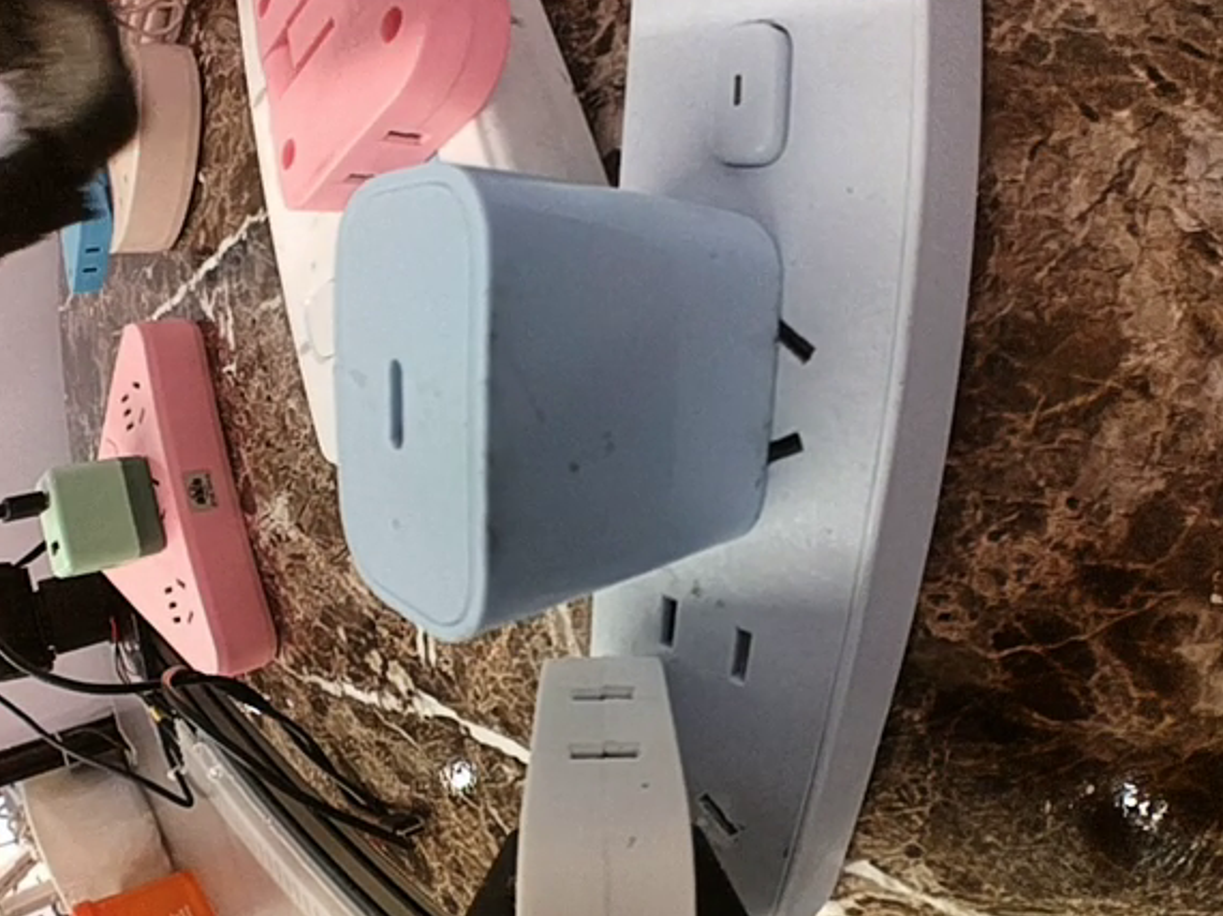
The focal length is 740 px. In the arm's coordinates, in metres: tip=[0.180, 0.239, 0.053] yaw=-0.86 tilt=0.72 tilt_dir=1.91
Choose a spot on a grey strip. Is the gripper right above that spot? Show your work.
Grey strip: at (859, 290)
Where the gripper would land: (674, 802)
Offset right in the picture ≈ 0.024 m
Offset up in the picture ≈ 0.076 m
Picture right, in the arm's axes = (cos(yaw), sin(yaw)) = (cos(-0.86), sin(-0.86)) = (0.652, -0.758)
Picture up, in the arm's axes = (-sin(yaw), cos(yaw)) = (0.758, 0.652)
Move = offset right × picture right + offset up × picture up = 0.024 × (0.652, -0.758) + 0.076 × (0.758, 0.652) = (0.073, 0.031) m
Goal = tip + move = (0.180, 0.239) + (0.073, 0.031) = (0.253, 0.270) m
Length of the move = √(0.073² + 0.031²) = 0.079 m
Lined up (within 0.02 m)? 0.079 ≥ 0.02, so no
